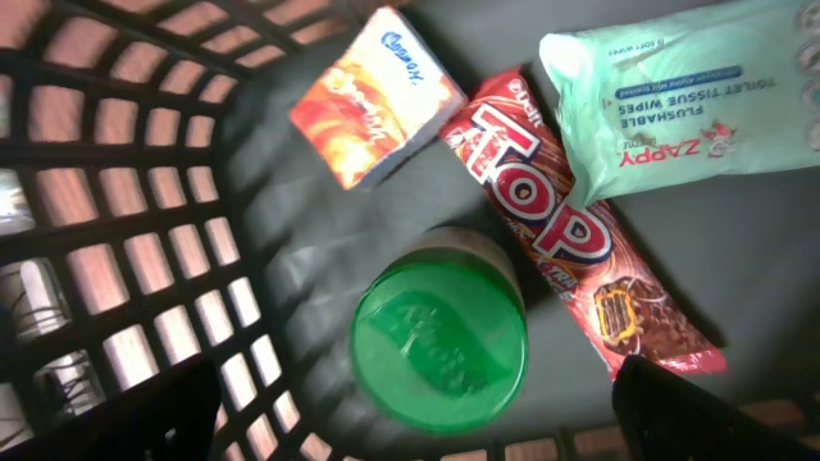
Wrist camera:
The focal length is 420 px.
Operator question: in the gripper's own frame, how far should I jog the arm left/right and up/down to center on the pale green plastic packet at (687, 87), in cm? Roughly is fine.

11 cm right, 5 cm up

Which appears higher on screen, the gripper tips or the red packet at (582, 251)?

The red packet at (582, 251)

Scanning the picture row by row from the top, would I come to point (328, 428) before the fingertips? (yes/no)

No

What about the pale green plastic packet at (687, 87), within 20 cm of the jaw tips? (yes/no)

Yes

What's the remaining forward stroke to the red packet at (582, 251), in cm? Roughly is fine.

10 cm

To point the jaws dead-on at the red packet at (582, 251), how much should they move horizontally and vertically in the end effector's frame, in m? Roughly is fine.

0.08 m right, 0.02 m down

